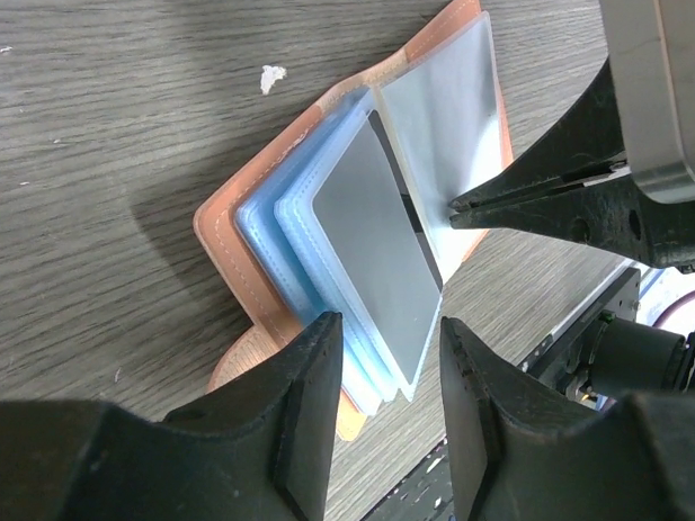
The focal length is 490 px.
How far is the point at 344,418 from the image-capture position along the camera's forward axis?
0.579 ft

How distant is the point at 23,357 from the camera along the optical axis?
0.393 ft

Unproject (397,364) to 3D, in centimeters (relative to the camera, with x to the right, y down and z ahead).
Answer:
(1.8, 3.7, 17.1)

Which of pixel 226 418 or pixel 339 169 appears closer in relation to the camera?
pixel 226 418

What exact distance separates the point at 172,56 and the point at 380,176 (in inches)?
2.76

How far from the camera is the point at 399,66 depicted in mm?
169

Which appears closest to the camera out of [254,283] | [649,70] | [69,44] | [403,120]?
[649,70]

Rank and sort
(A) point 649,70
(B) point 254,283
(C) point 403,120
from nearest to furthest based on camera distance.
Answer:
1. (A) point 649,70
2. (B) point 254,283
3. (C) point 403,120

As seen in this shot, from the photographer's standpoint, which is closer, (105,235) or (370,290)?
(105,235)

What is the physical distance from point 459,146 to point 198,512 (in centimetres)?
17.1

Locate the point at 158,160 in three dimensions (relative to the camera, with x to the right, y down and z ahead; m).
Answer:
(-0.048, -0.026, 0.131)

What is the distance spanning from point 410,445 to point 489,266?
0.100 metres

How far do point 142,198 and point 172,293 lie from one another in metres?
0.027

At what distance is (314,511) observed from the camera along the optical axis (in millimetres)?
100

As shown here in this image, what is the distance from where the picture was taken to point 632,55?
0.059 meters

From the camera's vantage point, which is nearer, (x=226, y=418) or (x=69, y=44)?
(x=226, y=418)

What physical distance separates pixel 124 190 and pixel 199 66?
0.038 metres

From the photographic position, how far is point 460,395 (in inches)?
3.79

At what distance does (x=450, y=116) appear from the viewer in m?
0.184

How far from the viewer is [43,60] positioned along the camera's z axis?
0.365ft

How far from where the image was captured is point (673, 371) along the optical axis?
313 millimetres

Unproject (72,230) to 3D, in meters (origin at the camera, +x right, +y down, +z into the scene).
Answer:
(-0.064, -0.007, 0.121)

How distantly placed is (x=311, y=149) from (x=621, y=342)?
0.304 m
